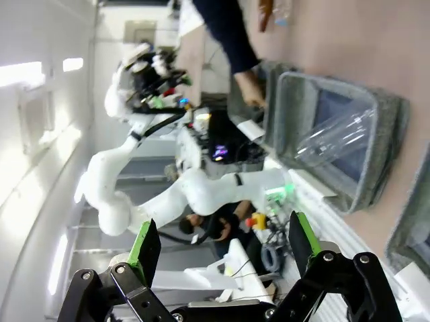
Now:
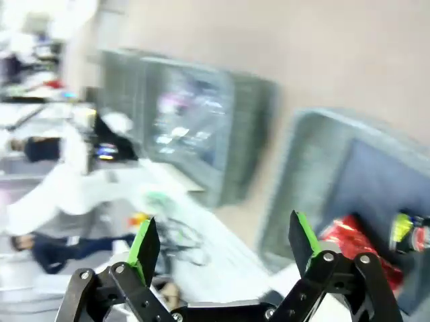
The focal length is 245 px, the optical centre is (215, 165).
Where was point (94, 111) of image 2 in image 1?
[209, 116]
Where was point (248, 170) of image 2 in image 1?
[381, 179]
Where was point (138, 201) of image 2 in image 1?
[259, 202]
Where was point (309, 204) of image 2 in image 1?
out of view
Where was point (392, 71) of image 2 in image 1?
out of view
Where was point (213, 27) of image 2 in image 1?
[343, 44]
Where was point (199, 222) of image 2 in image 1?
[320, 226]
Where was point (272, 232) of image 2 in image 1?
[400, 234]
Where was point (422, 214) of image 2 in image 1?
out of view
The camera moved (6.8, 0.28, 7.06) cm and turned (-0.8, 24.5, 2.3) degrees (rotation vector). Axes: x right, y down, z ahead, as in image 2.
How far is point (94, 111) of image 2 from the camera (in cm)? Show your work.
Same point in image 1: (209, 116)
Lens distortion: too large to triangulate
Depth by eye ≈ 165.0 cm
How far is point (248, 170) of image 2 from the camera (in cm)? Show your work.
Same point in image 1: (381, 179)
Lens distortion: too large to triangulate
Depth by eye ≈ 39.9 cm
